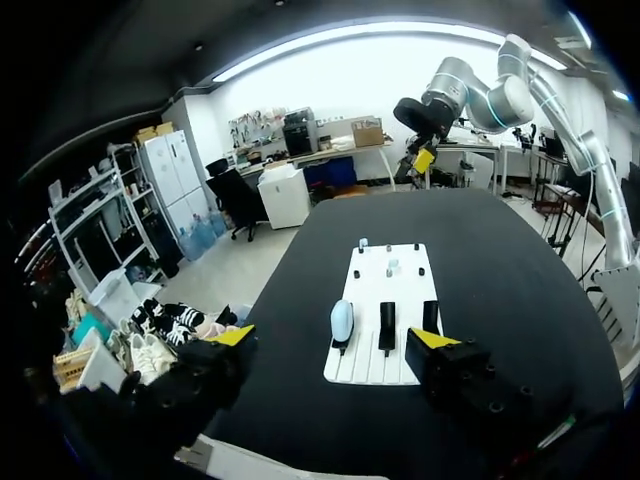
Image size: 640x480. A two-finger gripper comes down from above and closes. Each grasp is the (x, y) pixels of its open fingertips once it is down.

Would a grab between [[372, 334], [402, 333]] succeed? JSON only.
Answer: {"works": true}

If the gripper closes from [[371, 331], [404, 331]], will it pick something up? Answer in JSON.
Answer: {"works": true}

